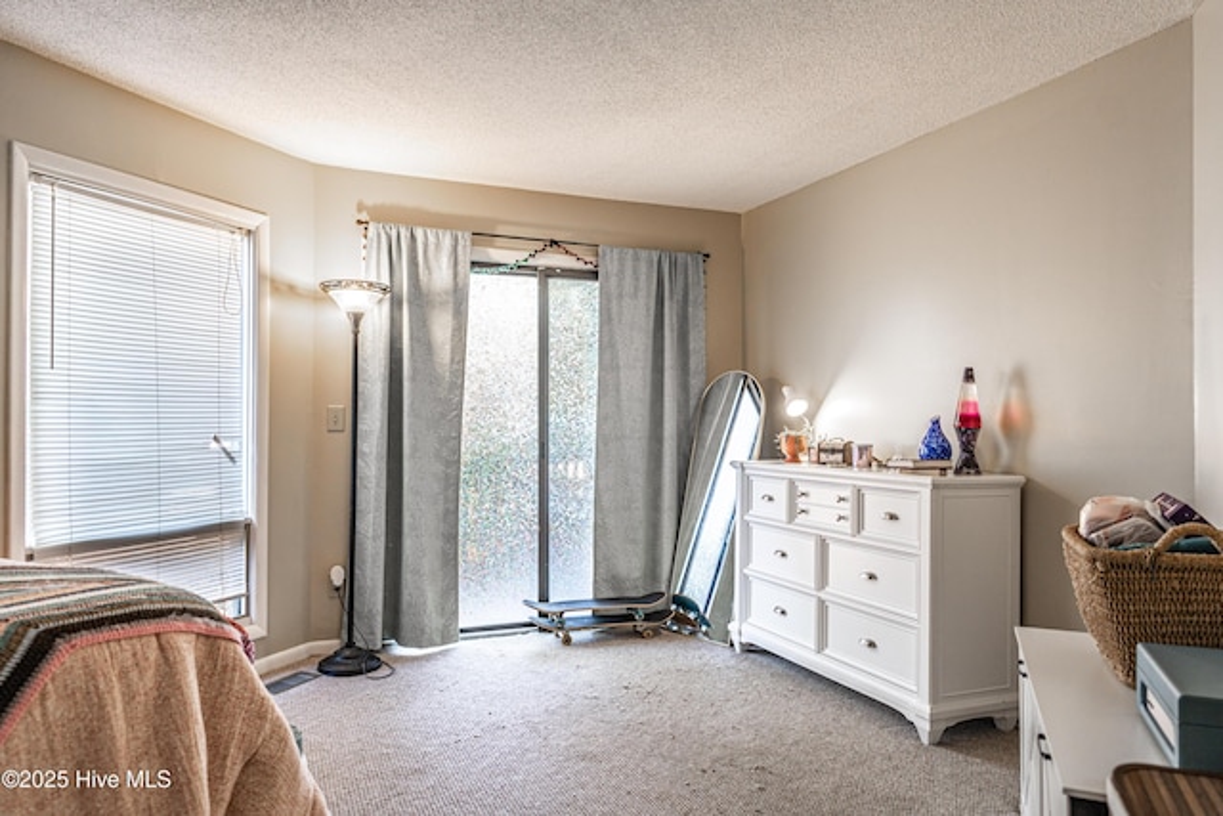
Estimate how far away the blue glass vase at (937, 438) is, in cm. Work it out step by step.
Endpoints: (934, 416), (934, 461)
True size ≈ 18.2 cm
Size in pixels = 461 - 416 = 45 px
Focal length ≈ 740 px
Depth = focal length * true size / size in pixels = 740 * 18.2 / 45 = 299.3 cm
